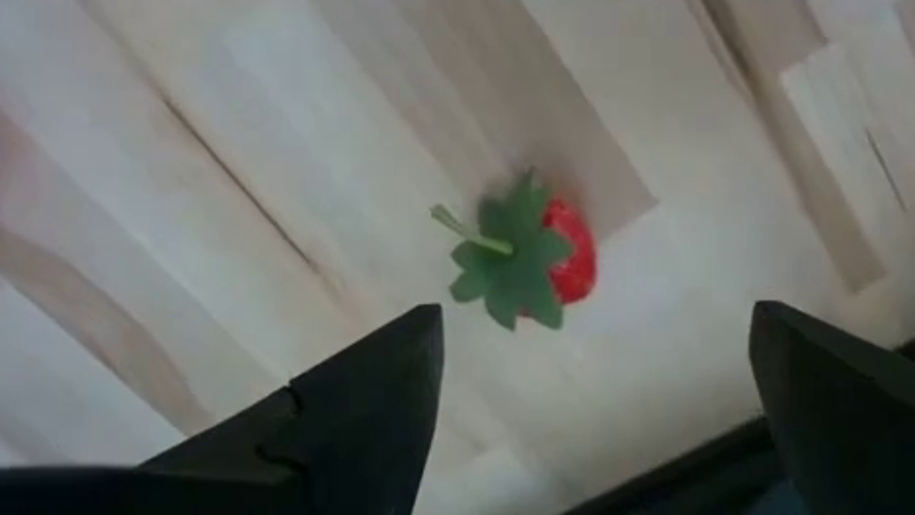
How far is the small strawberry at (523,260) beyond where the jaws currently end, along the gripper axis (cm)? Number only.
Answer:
7.2
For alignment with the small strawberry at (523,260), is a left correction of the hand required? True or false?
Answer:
True
